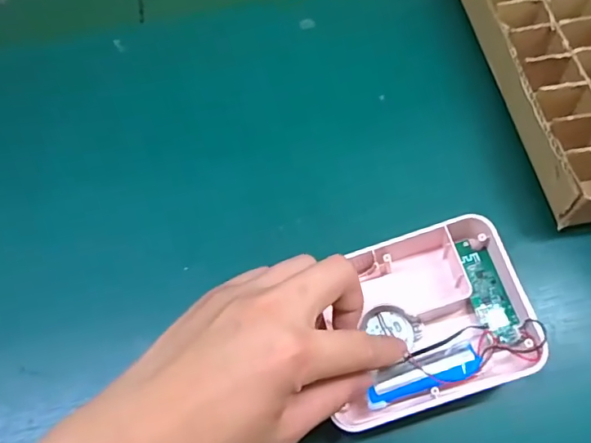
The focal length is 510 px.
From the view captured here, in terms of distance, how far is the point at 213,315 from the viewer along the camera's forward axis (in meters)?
0.247

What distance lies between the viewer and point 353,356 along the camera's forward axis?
0.792 feet

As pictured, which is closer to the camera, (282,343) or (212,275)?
(282,343)

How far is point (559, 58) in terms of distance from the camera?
0.362 m

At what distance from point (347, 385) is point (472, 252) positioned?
0.122 meters

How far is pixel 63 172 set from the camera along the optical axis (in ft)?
1.426

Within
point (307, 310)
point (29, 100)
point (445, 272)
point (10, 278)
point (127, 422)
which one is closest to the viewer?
point (127, 422)

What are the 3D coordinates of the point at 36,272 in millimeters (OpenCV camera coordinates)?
(-186, 37, 384)

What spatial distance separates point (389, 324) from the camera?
29.9 centimetres

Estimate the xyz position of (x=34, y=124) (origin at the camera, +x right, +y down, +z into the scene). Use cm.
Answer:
(-22.3, -8.3, 45.9)

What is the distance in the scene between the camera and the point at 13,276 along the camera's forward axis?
379 millimetres

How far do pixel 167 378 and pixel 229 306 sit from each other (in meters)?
0.041

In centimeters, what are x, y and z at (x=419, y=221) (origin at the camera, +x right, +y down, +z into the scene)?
(10.3, 0.0, 41.9)

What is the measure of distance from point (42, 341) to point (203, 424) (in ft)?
0.635

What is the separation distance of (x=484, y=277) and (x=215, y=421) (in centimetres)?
19.0

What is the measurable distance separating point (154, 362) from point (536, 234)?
0.295 meters

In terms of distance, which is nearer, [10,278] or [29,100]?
[10,278]

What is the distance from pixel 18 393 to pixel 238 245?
0.173 metres

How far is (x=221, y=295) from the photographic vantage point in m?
0.260

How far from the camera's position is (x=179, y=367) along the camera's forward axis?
229mm

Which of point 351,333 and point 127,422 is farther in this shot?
point 351,333

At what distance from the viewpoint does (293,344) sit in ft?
0.737

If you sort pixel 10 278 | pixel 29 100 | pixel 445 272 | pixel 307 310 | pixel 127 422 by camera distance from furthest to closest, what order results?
pixel 29 100, pixel 10 278, pixel 445 272, pixel 307 310, pixel 127 422
